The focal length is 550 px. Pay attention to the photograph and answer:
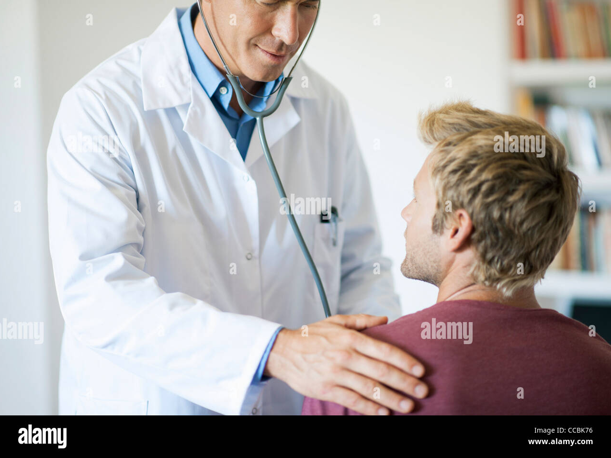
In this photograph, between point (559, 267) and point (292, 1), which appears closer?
point (292, 1)

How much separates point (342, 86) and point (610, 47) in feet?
3.18

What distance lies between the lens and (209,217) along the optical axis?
3.59ft

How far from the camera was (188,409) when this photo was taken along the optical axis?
3.41 ft

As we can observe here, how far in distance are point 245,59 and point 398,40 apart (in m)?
1.18

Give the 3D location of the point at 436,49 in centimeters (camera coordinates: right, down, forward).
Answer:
(50, -68, 207)

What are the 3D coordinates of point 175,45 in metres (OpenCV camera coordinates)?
(-0.27, -0.38, 1.13)

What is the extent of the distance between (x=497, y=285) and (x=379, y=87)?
138 cm

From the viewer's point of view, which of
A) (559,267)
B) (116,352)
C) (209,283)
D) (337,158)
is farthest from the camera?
(559,267)

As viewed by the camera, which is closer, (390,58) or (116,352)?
(116,352)

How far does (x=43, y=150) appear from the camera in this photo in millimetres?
1594

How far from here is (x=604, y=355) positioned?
0.83 m

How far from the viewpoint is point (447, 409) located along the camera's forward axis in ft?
2.45

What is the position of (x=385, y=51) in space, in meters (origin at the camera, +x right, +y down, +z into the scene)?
(0.31, -0.68, 2.09)

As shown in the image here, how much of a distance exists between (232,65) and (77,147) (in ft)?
1.16

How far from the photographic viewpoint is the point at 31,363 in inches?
66.6

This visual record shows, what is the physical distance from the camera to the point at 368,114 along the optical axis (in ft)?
6.97

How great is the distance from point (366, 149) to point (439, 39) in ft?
1.61

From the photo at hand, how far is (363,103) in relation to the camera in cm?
212

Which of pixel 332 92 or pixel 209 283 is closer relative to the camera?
pixel 209 283

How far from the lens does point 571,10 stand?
6.42 ft

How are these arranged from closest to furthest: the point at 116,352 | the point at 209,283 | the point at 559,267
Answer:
the point at 116,352 → the point at 209,283 → the point at 559,267
